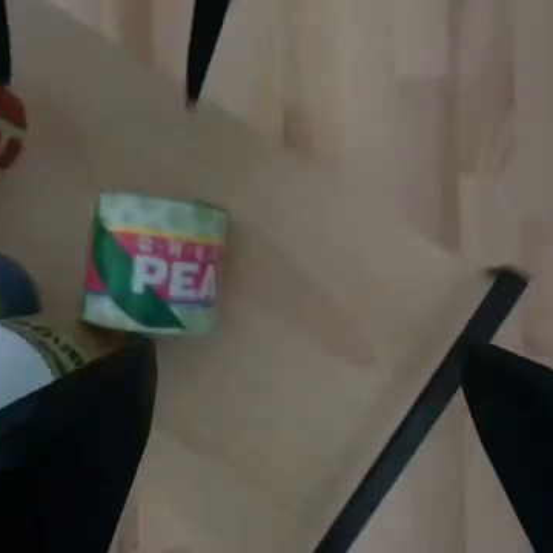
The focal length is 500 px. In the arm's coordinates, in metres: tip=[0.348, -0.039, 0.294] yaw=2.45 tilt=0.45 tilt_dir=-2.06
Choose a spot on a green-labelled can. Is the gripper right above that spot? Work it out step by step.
Green-labelled can: at (157, 264)
Going straight down, the gripper lands at: (324, 345)
Offset right in the image ≈ -0.068 m
Offset up in the image ≈ 0.036 m
Image right, in the arm's axes = (cos(yaw), sin(yaw)) = (cos(2.45), sin(2.45)) = (-0.770, 0.638)
Image up, in the arm's axes = (-sin(yaw), cos(yaw)) = (-0.638, -0.770)
Move = offset right × image right + offset up × image up = -0.068 × (-0.770, 0.638) + 0.036 × (-0.638, -0.770) = (0.029, -0.071) m
New position = tip + move = (0.348, -0.039) + (0.029, -0.071) = (0.377, -0.110) m
Distance to move = √(0.029² + (-0.071)²) = 0.077 m
Lined up (within 0.02 m)? 0.077 ≥ 0.02, so no
